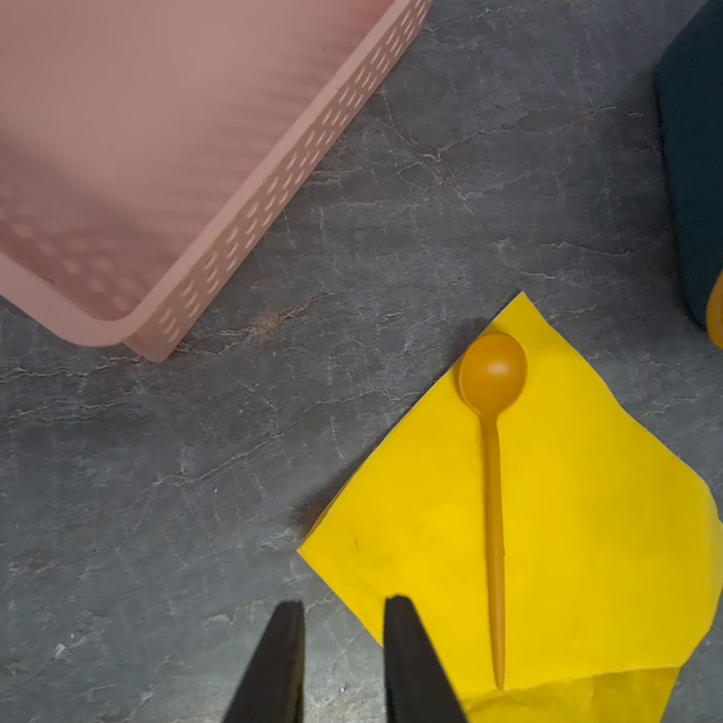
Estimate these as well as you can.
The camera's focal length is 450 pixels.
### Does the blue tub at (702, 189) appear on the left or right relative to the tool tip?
Right

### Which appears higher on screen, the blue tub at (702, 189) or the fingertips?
The blue tub at (702, 189)

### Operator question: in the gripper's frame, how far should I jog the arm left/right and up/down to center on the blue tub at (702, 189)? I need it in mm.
239 mm right and 59 mm up

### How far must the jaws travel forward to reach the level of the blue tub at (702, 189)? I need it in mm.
240 mm

